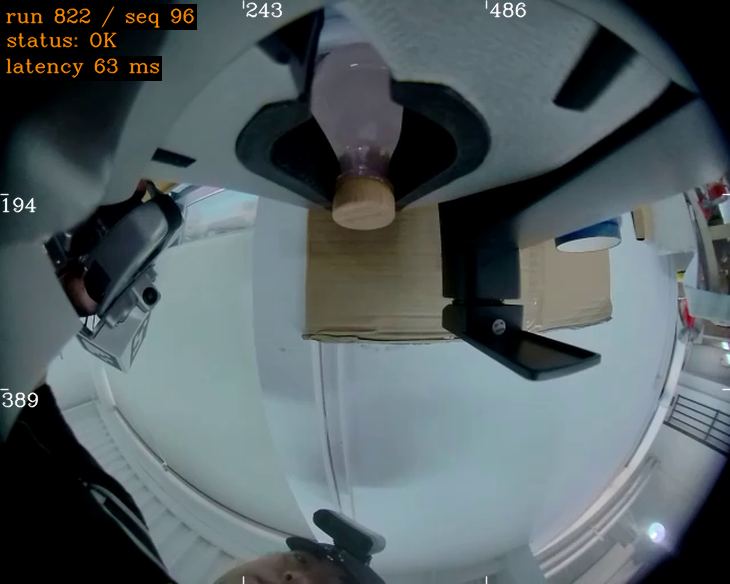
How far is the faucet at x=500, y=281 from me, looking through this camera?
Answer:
8.5 cm
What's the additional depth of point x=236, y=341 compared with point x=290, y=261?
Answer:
25.6 cm
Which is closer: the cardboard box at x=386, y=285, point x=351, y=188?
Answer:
point x=351, y=188
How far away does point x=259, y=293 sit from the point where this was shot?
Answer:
21.5 cm
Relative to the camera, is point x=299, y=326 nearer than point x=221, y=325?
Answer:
yes
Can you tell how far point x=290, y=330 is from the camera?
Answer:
21.4 cm
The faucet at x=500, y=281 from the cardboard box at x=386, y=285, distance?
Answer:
12.0 cm
